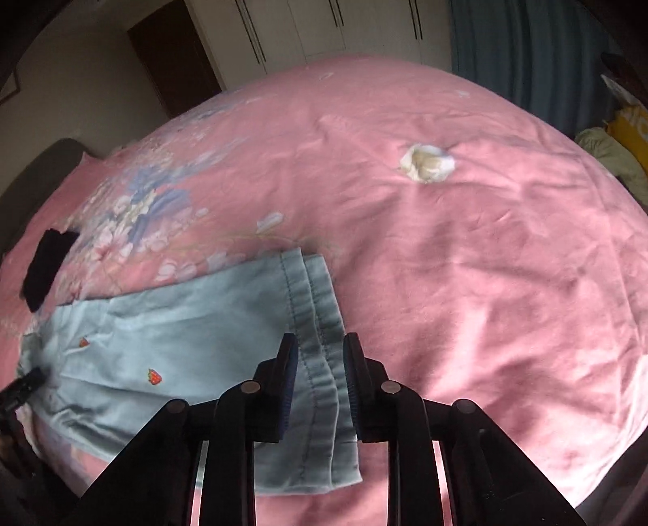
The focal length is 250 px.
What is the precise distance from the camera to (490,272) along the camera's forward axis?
0.15 m

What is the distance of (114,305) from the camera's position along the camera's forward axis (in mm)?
220

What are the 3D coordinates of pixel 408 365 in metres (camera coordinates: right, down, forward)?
(0.050, 0.052, 0.134)

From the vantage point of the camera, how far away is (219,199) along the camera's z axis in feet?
0.97

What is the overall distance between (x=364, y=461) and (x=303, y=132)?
41.4cm

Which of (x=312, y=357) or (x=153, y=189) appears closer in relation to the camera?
(x=312, y=357)

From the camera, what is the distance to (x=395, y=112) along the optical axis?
0.33 metres

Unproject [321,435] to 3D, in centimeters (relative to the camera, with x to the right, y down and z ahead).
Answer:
(-0.1, 8.8, 11.9)

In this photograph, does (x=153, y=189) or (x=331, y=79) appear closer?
(x=153, y=189)

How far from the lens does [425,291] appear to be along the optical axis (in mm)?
162

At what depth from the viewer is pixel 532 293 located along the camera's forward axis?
133 mm

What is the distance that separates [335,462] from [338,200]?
0.713 ft

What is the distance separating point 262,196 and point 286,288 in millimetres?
142

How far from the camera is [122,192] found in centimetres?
48.3

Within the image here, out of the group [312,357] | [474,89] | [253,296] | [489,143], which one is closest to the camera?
[312,357]

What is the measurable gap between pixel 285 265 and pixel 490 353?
158 millimetres

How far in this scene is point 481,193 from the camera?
199 millimetres
